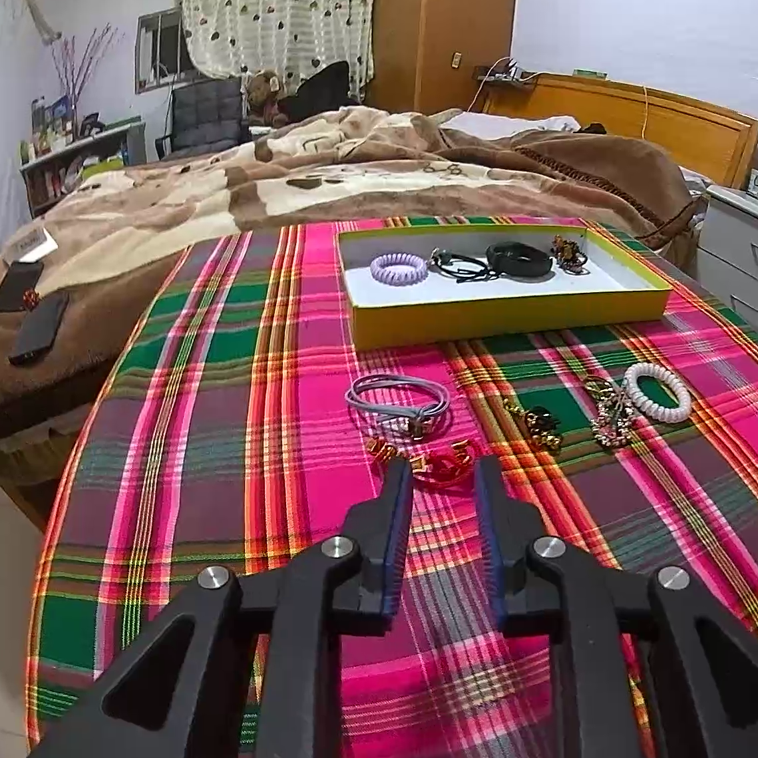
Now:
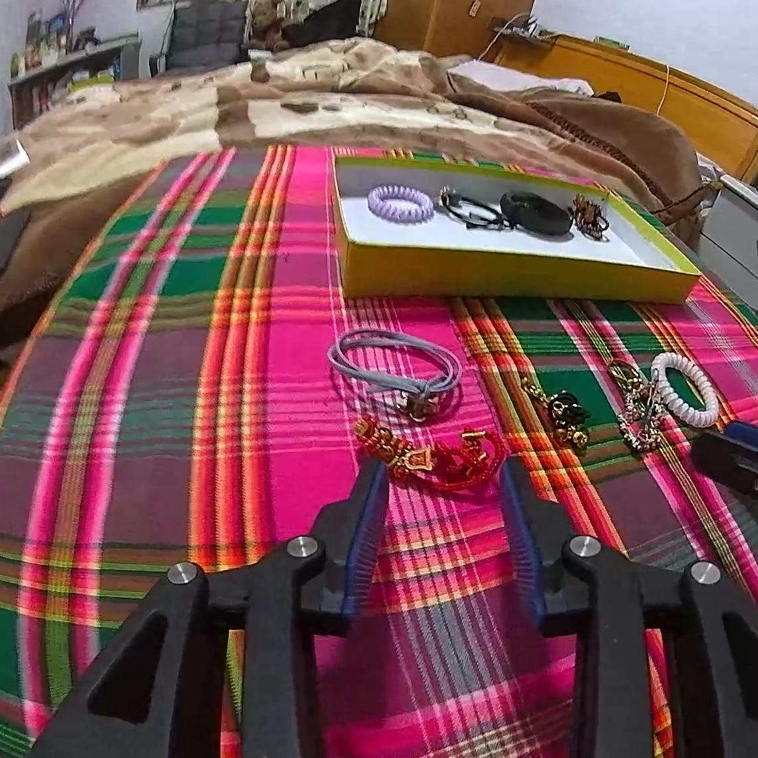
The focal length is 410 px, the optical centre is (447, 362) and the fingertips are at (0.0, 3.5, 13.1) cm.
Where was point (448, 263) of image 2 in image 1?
[441, 314]
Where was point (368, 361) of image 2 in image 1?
[377, 398]
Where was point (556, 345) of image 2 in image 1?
[535, 370]
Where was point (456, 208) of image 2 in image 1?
[447, 266]
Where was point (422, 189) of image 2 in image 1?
[417, 254]
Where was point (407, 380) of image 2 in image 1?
[407, 409]
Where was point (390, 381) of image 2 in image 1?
[394, 411]
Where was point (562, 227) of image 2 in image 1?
[542, 269]
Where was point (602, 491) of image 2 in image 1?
[575, 482]
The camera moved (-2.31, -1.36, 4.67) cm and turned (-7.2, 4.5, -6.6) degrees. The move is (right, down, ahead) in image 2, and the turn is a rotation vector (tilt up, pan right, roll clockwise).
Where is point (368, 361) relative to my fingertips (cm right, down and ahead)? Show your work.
Same point in image 1: (377, 398)
Lens distortion: small
Without the rotation = (377, 398) rotated by (7.2, -4.5, 6.6) degrees = (343, 336)
Shift in x = 343 − 368 = -25 px
Pixels from centre = 343 − 447 = -104 px
Depth = (focal length × move right − pixels from centre × move ahead) ÷ shift = (410 × (-2.31) − (-104) × 4.67) ÷ (-25) = (-947.1 − (-485.68)) ÷ (-25) = -461.42 ÷ (-25) = 18.5 cm
Right of the camera = (x − centre x) × depth ÷ focal length = (368 − 447) × 18.5 ÷ 410 = -3.6 cm
Down from the camera = (y − centre y) × depth ÷ focal length = (361 − 362) × 18.5 ÷ 410 = 0.0 cm
From the fingertips = (right, down, depth) − fingertips = (-3.6, 0.0, 18.5) − (0.0, 3.5, 13.1) = (-3.6, -3.5, 5.4) cm
Between the fingers? no
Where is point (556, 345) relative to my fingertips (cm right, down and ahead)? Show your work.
Same point in image 1: (535, 370)
Lens distortion: small
Without the rotation = (535, 370) rotated by (7.2, -4.5, 6.6) degrees = (504, 327)
Shift in x = 504 − 556 = -52 px
Pixels from centre = 504 − 447 = 57 px
Depth = (focal length × move right − pixels from centre × move ahead) ÷ shift = (410 × (-2.31) − 57 × 4.67) ÷ (-52) = (-947.1 − 266.19) ÷ (-52) = -1213.29 ÷ (-52) = 23.3 cm
Right of the camera ≈ 6.4 cm
Down from the camera ≈ -1.0 cm
From the fingertips = (right, down, depth) − fingertips = (6.4, -1.0, 23.3) − (0.0, 3.5, 13.1) = (6.4, -4.5, 10.2) cm
Between the fingers? no
